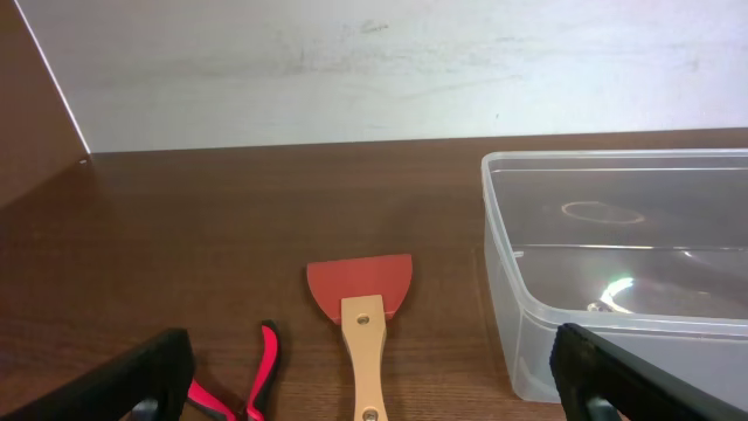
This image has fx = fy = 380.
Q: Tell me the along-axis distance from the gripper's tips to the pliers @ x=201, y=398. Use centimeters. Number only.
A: 10.1
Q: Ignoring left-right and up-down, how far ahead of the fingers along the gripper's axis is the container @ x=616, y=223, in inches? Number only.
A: 9.1
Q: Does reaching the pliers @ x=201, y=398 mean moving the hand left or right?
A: left
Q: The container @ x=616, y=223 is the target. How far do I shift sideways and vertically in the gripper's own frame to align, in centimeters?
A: 22.0 to the right, 8.9 down
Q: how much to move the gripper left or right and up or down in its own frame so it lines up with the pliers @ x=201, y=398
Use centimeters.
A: 11.6 to the left, 15.2 down
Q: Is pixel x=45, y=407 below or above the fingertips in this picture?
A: below
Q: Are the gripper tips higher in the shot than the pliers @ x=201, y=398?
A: yes
